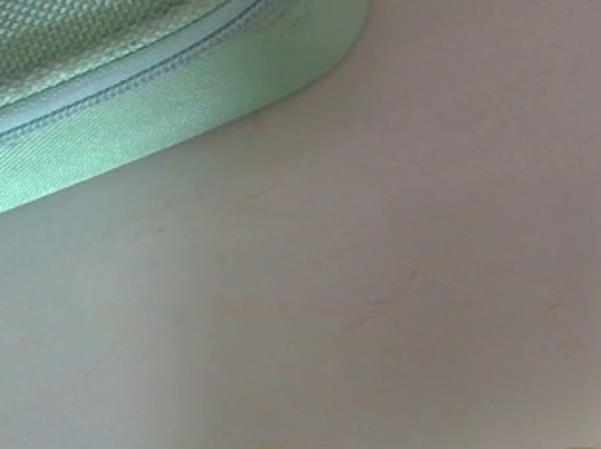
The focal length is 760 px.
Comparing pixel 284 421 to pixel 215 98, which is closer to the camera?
pixel 215 98

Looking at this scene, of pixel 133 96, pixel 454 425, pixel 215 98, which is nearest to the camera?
pixel 133 96

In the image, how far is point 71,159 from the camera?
21.1 cm

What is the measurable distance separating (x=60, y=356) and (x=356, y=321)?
0.302ft

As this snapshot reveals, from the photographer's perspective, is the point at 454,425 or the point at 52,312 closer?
the point at 454,425

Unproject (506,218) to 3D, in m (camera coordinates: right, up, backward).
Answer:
(0.062, 0.002, -0.219)

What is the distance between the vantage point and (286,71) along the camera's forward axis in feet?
0.662

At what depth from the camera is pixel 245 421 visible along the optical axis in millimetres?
234

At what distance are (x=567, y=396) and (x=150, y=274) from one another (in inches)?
5.17

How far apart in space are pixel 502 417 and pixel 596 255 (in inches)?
2.21

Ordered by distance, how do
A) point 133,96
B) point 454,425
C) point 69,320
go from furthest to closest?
point 69,320, point 454,425, point 133,96

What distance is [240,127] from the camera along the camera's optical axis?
234 mm

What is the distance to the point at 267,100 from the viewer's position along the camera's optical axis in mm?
221

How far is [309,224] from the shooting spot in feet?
0.754

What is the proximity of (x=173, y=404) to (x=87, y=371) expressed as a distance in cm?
2.8

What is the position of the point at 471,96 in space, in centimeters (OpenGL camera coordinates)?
(5.1, 3.9, -22.1)

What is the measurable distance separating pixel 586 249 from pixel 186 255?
12.1 centimetres

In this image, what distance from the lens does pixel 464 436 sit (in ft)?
0.729

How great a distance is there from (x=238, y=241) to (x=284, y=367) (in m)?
0.041

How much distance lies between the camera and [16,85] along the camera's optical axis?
0.150 metres

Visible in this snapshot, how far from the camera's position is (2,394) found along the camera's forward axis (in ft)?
0.811

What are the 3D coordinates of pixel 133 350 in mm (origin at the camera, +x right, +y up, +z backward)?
(-50, -38, -240)

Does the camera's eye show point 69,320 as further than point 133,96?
Yes
